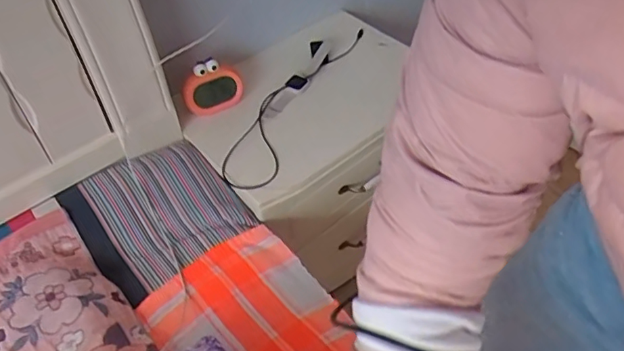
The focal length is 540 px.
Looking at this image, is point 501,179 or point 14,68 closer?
point 501,179

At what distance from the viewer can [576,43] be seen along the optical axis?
0.677 ft

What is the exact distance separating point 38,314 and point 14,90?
29.9 centimetres

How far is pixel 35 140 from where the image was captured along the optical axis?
0.772m

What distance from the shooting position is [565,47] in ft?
0.684

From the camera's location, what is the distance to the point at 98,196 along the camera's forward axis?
863mm

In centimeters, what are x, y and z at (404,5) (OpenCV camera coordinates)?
(24.7, -45.3, 143.1)

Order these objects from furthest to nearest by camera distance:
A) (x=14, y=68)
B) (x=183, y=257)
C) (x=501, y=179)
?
(x=183, y=257) → (x=14, y=68) → (x=501, y=179)

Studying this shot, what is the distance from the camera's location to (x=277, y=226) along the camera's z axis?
0.974m

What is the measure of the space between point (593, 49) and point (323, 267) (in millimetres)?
1027

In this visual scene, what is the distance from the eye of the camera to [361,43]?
117.1 centimetres

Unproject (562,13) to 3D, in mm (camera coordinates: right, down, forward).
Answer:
(94, -61, 201)

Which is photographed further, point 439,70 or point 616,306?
point 616,306

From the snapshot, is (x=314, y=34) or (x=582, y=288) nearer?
(x=582, y=288)

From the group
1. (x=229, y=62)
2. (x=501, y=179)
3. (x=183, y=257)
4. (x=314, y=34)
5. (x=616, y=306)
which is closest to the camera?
(x=501, y=179)

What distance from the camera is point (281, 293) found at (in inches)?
32.23

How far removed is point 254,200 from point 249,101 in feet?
0.852

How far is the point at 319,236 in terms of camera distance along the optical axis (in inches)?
43.54

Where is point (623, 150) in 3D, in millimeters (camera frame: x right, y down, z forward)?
(132, -10, 227)

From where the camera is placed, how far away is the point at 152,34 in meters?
1.297

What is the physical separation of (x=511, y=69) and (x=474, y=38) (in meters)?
0.024

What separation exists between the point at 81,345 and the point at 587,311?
23.67 inches

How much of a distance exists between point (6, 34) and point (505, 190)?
643mm
